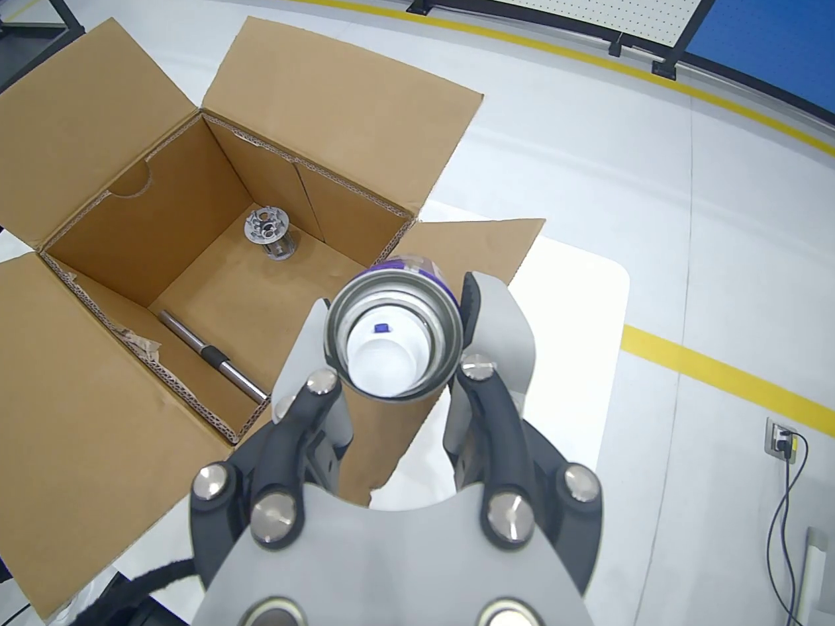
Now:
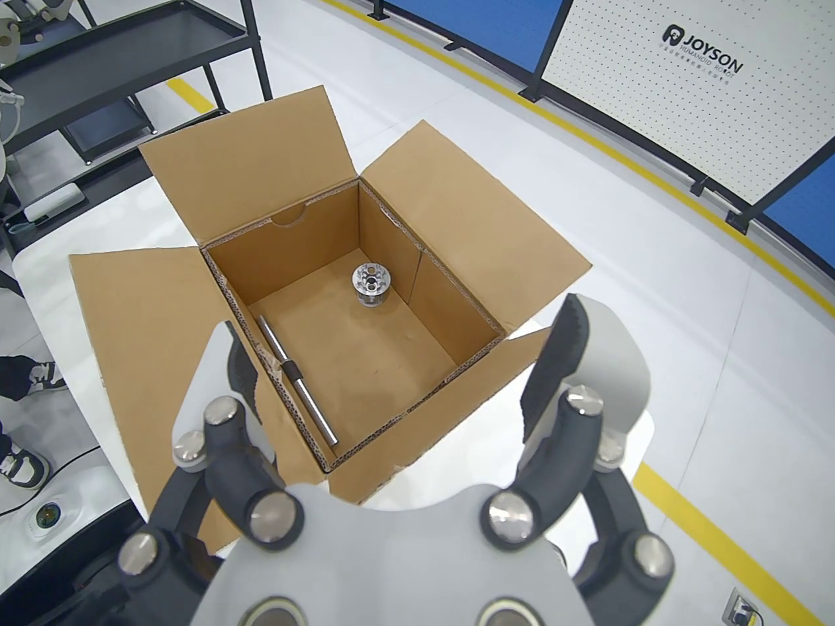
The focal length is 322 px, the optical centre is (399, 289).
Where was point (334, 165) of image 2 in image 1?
[164, 104]
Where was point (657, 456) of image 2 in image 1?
[652, 320]
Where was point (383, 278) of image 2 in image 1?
[278, 219]
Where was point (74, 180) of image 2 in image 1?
out of view
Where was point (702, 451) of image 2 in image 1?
[693, 295]
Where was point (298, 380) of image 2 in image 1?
[223, 363]
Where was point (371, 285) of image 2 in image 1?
[268, 232]
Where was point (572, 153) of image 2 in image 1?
[483, 55]
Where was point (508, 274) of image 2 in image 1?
[394, 146]
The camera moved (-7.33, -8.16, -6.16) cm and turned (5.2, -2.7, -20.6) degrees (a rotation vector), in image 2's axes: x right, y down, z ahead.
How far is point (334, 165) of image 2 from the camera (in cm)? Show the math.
Same point in image 1: (164, 104)
Lens distortion: too large to triangulate
Estimated depth ~ 43.8 cm
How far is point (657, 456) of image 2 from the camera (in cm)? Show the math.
Same point in image 1: (652, 320)
Lens distortion: too large to triangulate
Estimated depth ~ 104.3 cm
